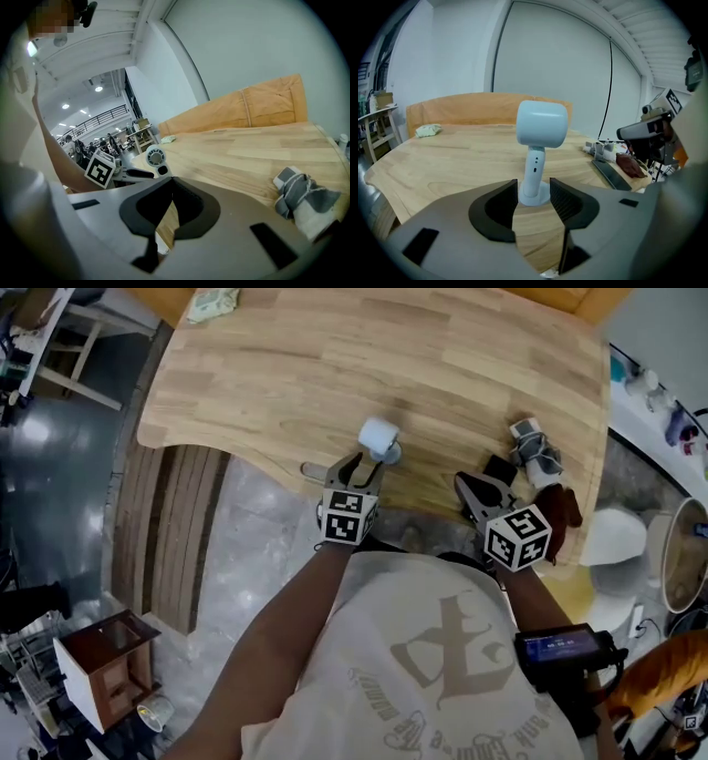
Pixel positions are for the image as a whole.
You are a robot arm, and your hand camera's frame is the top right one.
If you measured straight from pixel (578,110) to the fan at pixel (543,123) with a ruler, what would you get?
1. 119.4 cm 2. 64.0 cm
1
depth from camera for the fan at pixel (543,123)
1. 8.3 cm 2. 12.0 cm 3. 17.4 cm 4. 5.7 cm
1
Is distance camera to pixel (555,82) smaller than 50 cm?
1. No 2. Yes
1
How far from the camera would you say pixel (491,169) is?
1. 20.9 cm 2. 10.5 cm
1
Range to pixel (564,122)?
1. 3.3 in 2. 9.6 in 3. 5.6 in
1
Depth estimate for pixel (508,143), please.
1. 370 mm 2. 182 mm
1
